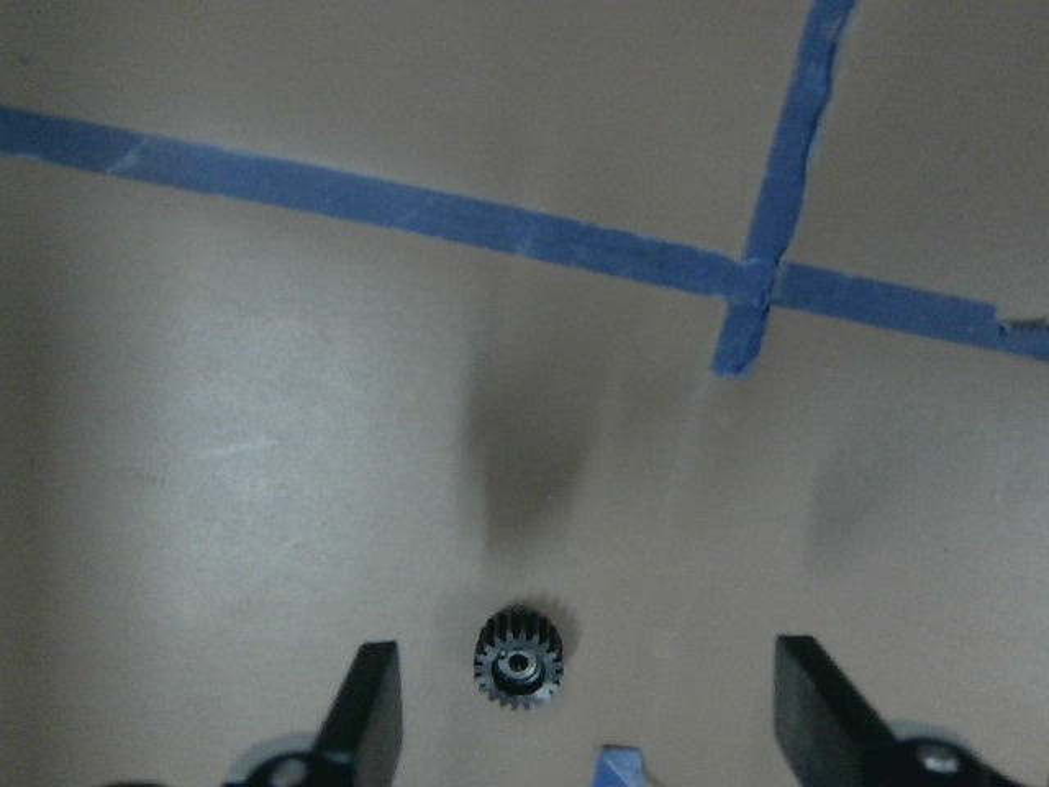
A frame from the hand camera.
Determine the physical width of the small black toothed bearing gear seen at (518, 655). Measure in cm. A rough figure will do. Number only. 2
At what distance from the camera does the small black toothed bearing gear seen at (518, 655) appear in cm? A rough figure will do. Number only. 19
